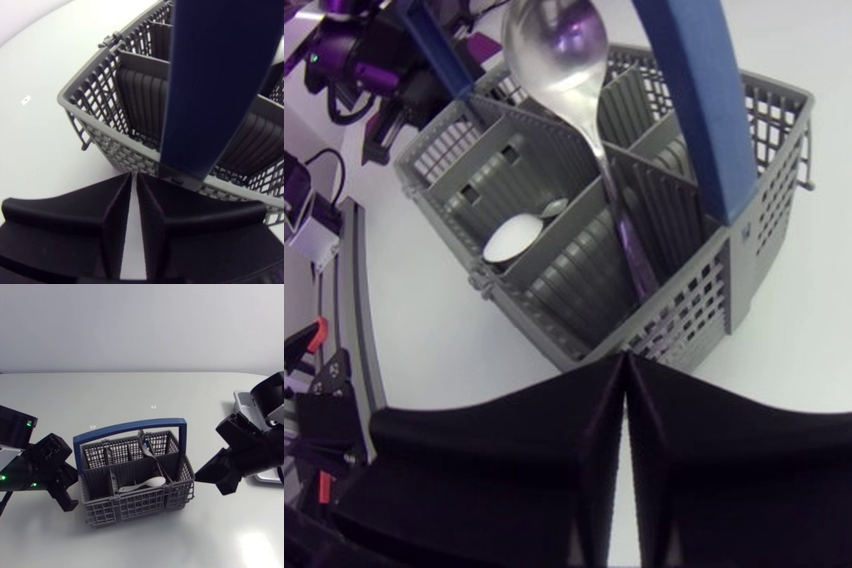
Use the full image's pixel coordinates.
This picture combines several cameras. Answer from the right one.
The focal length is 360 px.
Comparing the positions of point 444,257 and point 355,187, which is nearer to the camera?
point 444,257

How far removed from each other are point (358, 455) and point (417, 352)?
0.11 metres

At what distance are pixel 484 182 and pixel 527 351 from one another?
123 millimetres

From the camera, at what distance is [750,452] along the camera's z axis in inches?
1.47

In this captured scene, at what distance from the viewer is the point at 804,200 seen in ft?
0.70

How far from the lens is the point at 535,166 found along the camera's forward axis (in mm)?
240

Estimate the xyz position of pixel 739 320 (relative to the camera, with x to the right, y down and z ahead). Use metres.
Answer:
(0.099, 0.023, 0.192)

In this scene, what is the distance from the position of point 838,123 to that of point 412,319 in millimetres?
438

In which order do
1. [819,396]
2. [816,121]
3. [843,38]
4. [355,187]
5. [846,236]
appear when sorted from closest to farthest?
1. [819,396]
2. [846,236]
3. [816,121]
4. [843,38]
5. [355,187]

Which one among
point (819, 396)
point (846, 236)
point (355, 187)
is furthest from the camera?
point (355, 187)

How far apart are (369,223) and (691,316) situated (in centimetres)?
48.4

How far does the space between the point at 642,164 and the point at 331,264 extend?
1.375 ft

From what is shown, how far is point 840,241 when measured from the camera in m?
0.19

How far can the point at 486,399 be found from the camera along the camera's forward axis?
260 millimetres

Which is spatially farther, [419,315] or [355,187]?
[355,187]

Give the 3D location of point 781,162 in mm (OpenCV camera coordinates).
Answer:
(87, -50, 123)

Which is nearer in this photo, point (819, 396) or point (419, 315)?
point (819, 396)

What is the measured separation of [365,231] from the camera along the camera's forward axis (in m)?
0.46

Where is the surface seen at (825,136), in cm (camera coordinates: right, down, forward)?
(21.2, -12.5, 22.5)

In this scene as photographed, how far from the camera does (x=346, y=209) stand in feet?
1.46

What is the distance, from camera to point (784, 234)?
7.76 inches

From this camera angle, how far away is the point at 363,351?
32.3 centimetres

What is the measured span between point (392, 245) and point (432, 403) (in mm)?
220
